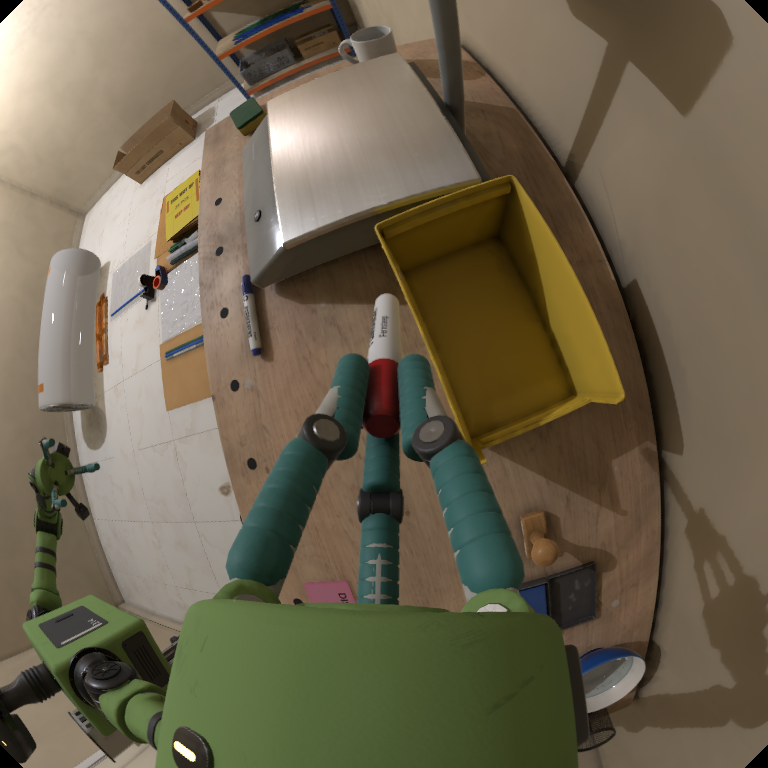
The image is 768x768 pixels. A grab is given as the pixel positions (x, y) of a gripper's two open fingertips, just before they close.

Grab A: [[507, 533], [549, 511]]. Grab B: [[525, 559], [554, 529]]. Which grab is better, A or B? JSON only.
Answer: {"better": "B", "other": "misses"}

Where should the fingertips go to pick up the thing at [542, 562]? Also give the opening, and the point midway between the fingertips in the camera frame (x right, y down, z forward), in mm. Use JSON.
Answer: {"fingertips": [[521, 557], [560, 533]], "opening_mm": 52, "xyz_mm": [179, 184, 298]}

